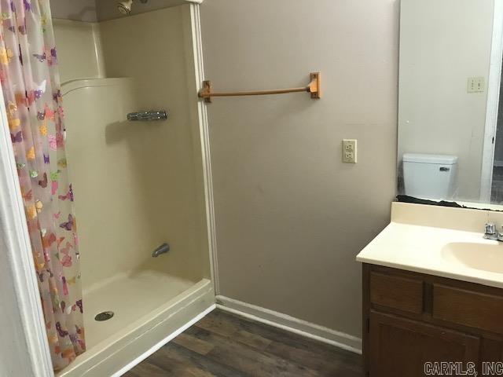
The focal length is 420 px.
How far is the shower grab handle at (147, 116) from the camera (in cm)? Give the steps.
Edges: (126, 115), (167, 115)
Real size ≈ 26.3 cm
Size in pixels = 167 - 126 = 41 px
Depth = focal length · real size / size in pixels = 420 · 26.3 / 41 = 269.4 cm
